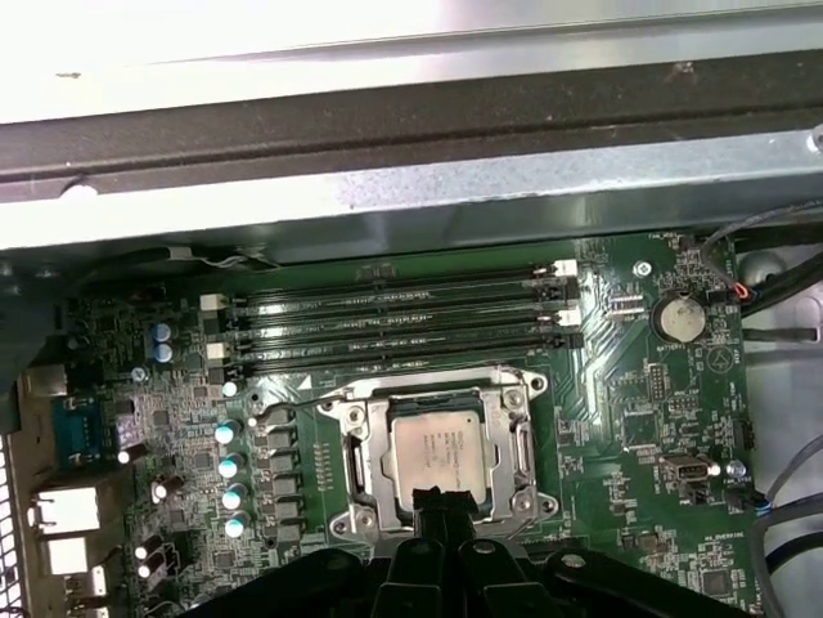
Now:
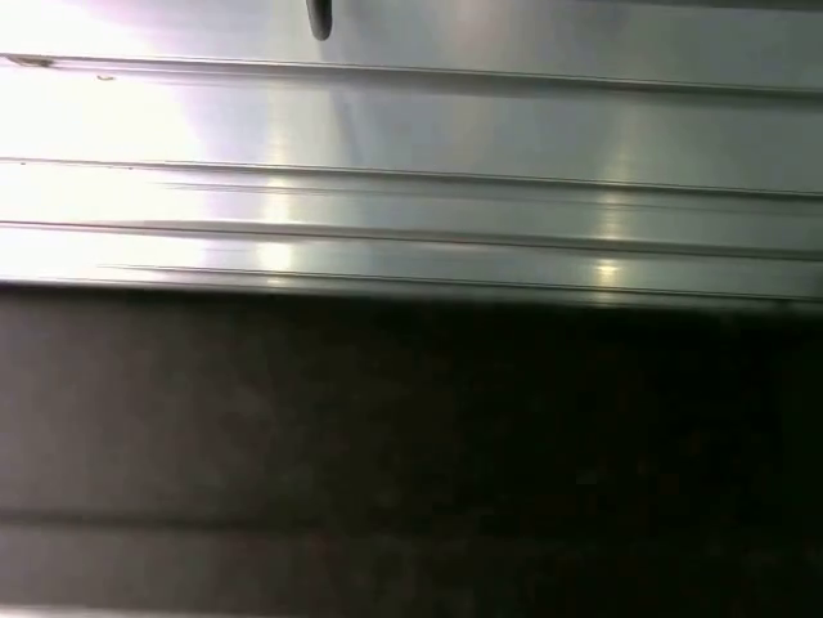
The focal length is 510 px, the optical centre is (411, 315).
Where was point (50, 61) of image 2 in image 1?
[81, 74]
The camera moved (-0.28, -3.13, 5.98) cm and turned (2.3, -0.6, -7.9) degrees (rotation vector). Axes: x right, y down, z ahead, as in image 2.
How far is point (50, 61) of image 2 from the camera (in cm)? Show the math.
Same point in image 1: (81, 74)
Lens distortion: small
With the camera's turn undone = (81, 74) rotated by (-2.3, 0.6, 7.9) degrees = (129, 59)
Shift in x = 129 - 50 = 79 px
Pixels from centre = 129 - 411 = -282 px
Depth = (focal length * move right - pixels from centre * move ahead) / shift = (510 * (-0.28) - (-282) * 5.98) / 79 = (-142.8 - (-1686.36)) / 79 = 1543.56 / 79 = 19.5 cm
